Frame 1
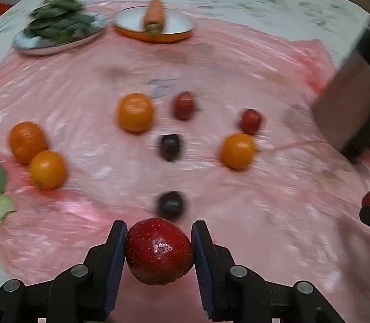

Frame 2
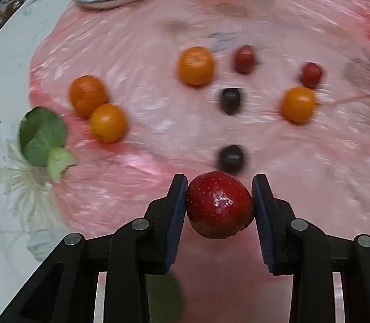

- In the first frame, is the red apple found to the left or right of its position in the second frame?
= left
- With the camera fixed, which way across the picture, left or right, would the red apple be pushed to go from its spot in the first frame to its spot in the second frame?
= right
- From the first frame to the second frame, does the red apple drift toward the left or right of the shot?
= right
